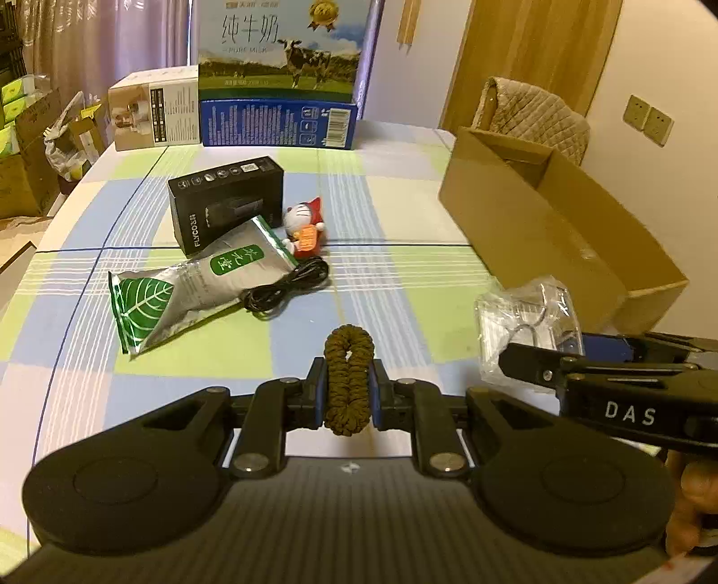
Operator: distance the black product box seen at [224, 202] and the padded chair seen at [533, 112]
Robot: 82.1 centimetres.
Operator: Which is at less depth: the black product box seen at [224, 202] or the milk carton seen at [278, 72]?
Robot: The black product box.
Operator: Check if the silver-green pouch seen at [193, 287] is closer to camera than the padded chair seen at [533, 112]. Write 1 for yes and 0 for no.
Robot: 1
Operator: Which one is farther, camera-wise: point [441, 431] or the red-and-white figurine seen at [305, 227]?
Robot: The red-and-white figurine seen at [305, 227].
